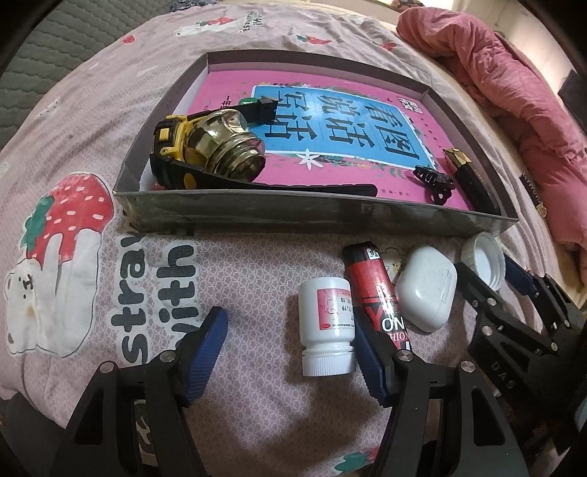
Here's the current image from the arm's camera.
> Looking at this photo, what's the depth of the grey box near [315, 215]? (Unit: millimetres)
116 mm
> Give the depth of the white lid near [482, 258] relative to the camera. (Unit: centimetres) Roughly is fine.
13 cm
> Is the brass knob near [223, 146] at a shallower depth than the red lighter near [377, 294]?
Yes
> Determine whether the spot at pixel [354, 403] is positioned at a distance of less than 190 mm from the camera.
Yes
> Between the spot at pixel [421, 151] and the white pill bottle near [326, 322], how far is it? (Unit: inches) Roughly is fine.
7 in
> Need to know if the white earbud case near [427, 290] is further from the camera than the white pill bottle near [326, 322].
Yes
